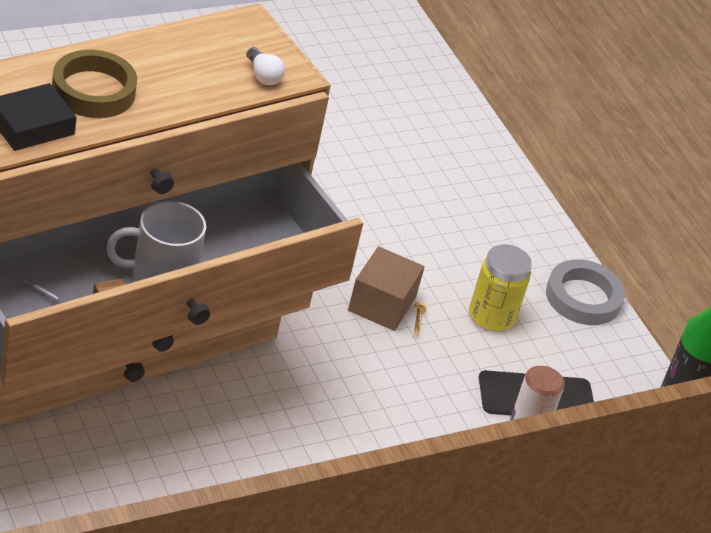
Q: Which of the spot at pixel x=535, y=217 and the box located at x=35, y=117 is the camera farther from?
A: the spot at pixel x=535, y=217
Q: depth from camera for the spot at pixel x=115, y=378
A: ~8.5 feet
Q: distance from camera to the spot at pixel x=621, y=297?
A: ~9.5 feet
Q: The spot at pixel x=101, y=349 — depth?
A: ~7.7 feet
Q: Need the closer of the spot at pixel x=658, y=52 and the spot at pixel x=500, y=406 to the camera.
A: the spot at pixel x=500, y=406
